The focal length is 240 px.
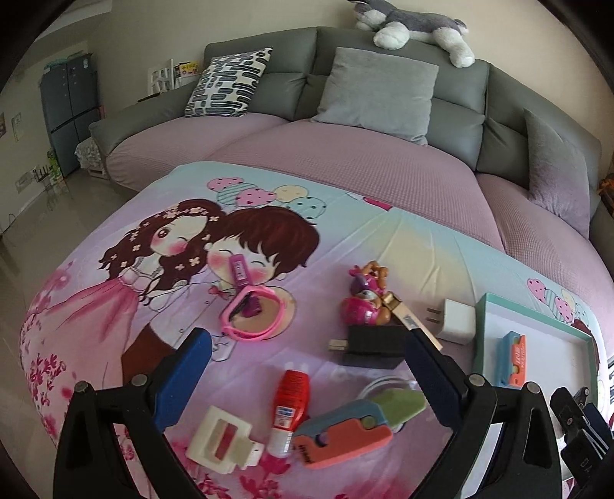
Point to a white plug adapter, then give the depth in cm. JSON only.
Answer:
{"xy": [456, 320], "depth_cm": 20.4}

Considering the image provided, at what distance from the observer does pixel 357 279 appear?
23.5cm

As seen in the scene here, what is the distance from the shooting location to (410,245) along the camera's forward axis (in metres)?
0.30

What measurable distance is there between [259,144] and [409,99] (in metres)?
0.53

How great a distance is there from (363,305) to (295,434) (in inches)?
4.88

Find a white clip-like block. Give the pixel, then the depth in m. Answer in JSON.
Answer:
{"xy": [222, 441], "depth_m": 0.131}

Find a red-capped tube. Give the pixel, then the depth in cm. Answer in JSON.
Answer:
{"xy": [288, 411], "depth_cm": 15.5}

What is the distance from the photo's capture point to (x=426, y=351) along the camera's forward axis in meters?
0.09

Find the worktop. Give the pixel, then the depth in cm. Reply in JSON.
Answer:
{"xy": [161, 268], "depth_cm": 26.1}

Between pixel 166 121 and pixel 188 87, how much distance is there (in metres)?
0.30

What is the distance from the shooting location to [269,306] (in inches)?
9.53

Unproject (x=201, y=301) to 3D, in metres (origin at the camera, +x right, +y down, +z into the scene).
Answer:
(-0.115, 0.041, 0.239)

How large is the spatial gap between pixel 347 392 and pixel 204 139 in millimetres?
800

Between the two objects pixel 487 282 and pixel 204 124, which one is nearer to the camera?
pixel 487 282

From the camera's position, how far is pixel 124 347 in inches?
7.33

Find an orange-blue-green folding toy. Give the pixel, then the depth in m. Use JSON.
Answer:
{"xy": [353, 429], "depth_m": 0.134}

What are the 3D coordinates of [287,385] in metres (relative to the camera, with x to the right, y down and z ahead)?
(-0.015, 0.097, 0.171)

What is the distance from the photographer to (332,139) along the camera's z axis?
0.59 meters

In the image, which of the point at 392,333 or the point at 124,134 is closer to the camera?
the point at 392,333

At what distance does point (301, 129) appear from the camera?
0.66m

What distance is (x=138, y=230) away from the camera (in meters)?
0.30

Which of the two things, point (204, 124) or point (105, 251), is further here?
point (204, 124)

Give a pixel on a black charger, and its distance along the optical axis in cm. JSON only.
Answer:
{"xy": [374, 341], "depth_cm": 18.1}
